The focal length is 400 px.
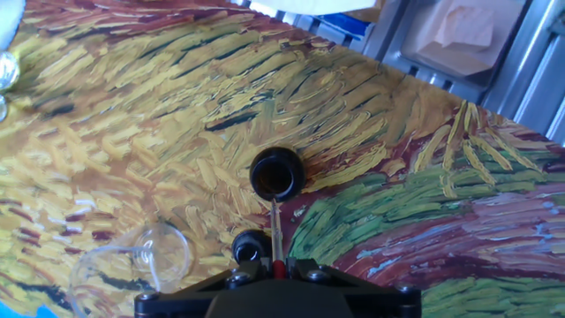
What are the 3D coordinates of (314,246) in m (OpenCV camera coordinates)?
(0.034, 0.105, 0.457)

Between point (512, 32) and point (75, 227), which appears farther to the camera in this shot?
point (75, 227)

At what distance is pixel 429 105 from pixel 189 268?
329 millimetres

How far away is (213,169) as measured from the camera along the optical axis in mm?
457

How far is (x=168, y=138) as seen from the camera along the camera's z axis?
458 millimetres

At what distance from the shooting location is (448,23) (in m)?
0.349

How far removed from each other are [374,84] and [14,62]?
41.0cm

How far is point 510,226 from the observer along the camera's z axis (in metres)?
0.441

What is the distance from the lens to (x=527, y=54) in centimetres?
43.0

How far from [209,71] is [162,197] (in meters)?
0.154

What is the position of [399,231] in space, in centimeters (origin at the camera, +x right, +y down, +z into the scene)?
(12.8, 8.6, 44.9)

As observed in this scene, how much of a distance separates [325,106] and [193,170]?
0.167 m

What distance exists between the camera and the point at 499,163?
1.437ft

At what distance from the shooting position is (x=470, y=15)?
0.330m

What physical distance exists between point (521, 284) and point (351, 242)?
0.630 feet

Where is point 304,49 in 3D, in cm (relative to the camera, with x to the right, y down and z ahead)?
(2.1, -11.8, 44.2)

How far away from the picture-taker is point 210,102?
0.452 meters

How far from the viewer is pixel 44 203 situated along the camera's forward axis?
1.549ft

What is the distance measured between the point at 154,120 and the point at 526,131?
411mm

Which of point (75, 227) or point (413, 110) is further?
point (75, 227)
